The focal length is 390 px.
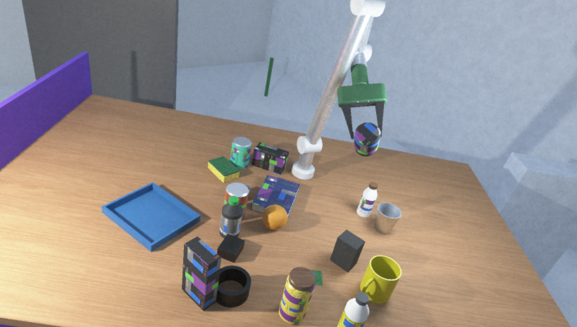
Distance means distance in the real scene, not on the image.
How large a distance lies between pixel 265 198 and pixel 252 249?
0.227m

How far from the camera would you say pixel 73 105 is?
5.510 feet

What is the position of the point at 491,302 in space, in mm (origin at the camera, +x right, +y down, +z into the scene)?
(619, 425, 1191)

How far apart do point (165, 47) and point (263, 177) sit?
3.902ft

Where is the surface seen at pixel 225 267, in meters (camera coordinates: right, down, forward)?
(-0.171, 0.281, 1.057)

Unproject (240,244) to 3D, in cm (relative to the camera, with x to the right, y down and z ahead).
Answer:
(-14.1, 24.0, 115.3)

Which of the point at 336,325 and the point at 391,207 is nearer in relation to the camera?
the point at 336,325

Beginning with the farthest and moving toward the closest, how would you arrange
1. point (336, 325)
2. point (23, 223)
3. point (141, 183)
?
point (141, 183)
point (23, 223)
point (336, 325)

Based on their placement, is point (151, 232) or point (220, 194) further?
point (220, 194)

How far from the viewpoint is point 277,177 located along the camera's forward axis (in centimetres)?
148.4

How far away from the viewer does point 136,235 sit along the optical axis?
1129 millimetres

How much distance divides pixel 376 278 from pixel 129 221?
2.457ft

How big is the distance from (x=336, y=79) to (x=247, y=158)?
0.472 m

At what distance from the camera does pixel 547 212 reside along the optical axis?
7.187ft

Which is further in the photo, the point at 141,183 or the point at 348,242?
the point at 141,183

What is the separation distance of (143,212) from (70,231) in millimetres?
205

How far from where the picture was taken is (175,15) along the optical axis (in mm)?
2143

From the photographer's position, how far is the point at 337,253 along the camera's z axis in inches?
46.62

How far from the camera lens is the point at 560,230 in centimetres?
225.5

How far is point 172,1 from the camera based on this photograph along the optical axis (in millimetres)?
2106

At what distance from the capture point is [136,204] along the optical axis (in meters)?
1.263

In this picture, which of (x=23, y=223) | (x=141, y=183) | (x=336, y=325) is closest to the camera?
(x=336, y=325)

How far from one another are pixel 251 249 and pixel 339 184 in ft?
1.714
